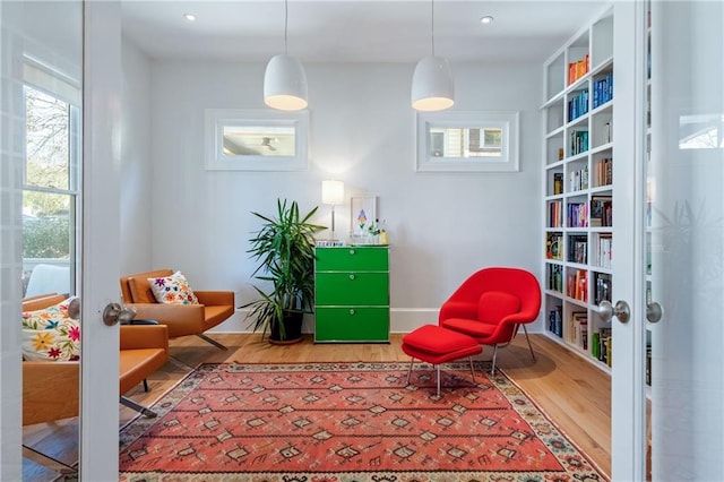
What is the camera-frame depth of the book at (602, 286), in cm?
322.3
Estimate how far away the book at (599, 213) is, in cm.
324.0
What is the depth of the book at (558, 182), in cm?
398.0
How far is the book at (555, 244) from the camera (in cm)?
405.5
